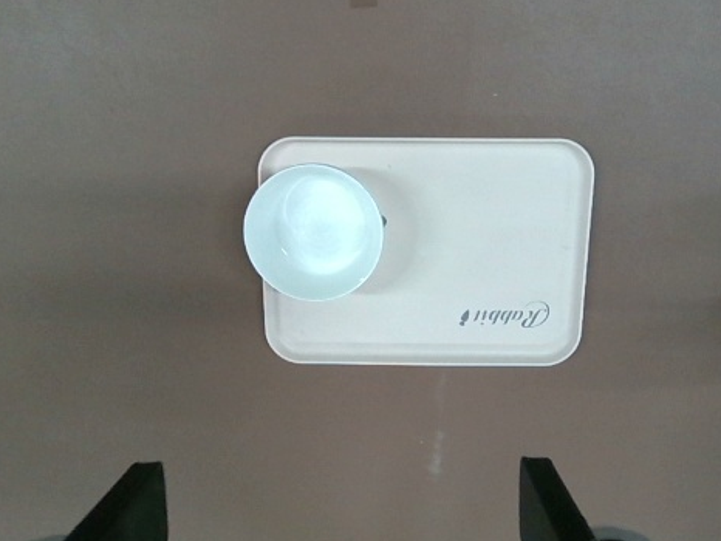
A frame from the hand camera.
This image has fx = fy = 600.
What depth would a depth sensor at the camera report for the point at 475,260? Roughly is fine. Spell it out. fifty-seven centimetres
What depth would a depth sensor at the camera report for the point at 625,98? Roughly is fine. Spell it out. fifty-two centimetres
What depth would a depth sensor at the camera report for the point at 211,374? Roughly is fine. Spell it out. sixty-two centimetres
